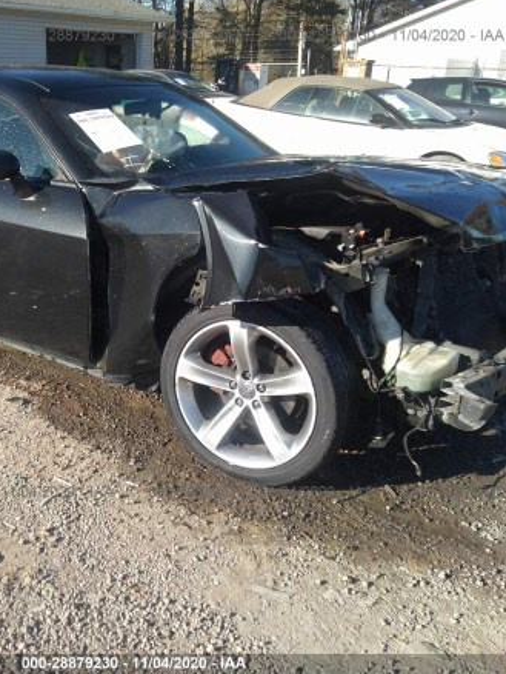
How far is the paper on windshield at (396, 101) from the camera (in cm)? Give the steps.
Edge pixels: (378, 95), (410, 108)
True size: about 42.8 cm
Size in pixels = sqrt((410 - 378)^2 + (108 - 95)^2) = 35 px
Focal length: about 770 px
Depth = focal length * true size / size in pixels = 770 * 42.8 / 35 = 941.6 cm
